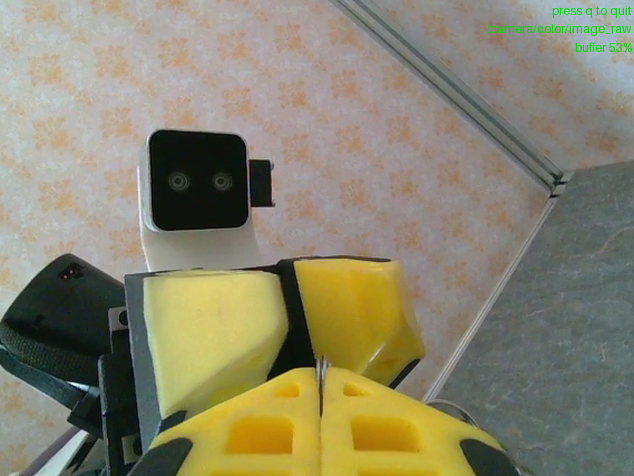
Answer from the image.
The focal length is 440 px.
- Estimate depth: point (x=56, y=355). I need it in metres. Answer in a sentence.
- Point (x=56, y=355) has a depth from the camera of 0.210 m.
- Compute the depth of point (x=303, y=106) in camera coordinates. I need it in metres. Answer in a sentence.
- The z-distance from the camera to point (x=303, y=106) is 0.729 m.
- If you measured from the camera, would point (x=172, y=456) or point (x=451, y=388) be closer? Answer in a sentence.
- Between point (x=172, y=456) and point (x=451, y=388), the lens is nearest to point (x=172, y=456).
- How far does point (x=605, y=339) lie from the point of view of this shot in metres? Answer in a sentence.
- The camera is separated from point (x=605, y=339) by 0.491 m.
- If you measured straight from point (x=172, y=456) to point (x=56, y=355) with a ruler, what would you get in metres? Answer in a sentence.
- Measured in 3D, the distance from point (x=172, y=456) to point (x=56, y=355) is 0.184 m.
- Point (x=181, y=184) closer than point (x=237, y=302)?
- no
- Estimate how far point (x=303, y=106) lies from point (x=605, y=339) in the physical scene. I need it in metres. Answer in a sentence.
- As the crow flies, point (x=605, y=339) to point (x=303, y=106) is 0.543 m.
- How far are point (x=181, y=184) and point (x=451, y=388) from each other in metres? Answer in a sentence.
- Point (x=181, y=184) and point (x=451, y=388) are 0.609 m apart.
